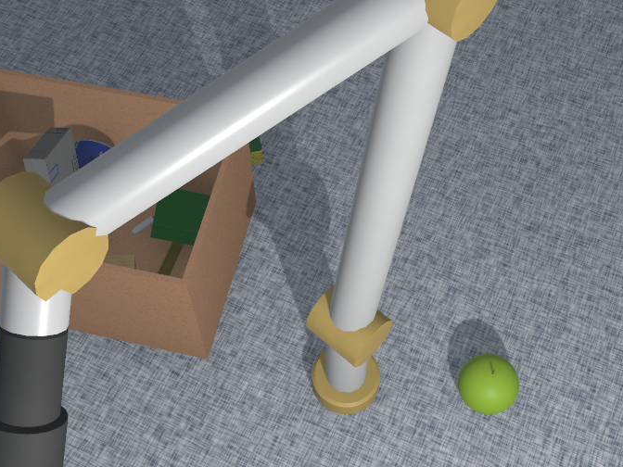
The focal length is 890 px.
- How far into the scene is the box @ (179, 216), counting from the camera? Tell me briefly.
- The z-distance from the camera to the box @ (179, 216) is 4.1 feet.
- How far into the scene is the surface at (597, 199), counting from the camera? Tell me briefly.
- The z-distance from the camera to the surface at (597, 199) is 4.4 feet.
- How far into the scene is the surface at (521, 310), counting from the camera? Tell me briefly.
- The z-distance from the camera to the surface at (521, 310) is 4.1 feet.
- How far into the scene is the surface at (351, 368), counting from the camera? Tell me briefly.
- The z-distance from the camera to the surface at (351, 368) is 3.5 feet.
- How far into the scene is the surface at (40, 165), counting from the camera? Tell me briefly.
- The z-distance from the camera to the surface at (40, 165) is 3.6 feet.
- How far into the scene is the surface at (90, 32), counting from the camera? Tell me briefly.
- The z-distance from the camera to the surface at (90, 32) is 5.0 feet.
